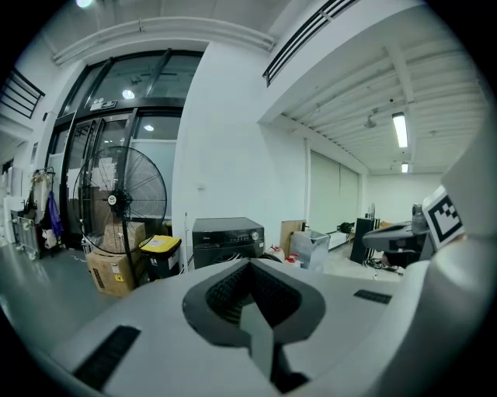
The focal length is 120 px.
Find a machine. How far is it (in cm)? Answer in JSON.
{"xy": [227, 239], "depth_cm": 87.1}
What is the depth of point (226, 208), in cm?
164.1
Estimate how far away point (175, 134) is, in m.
1.660
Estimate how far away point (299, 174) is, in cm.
214.4
